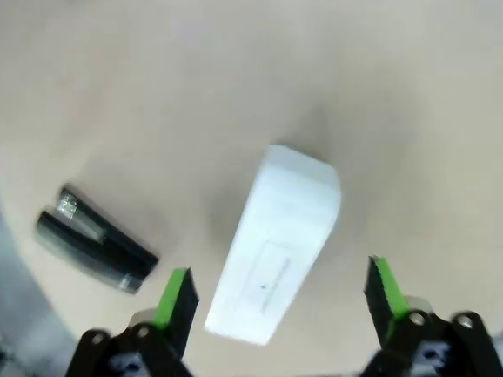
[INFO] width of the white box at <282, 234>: 4.8 centimetres
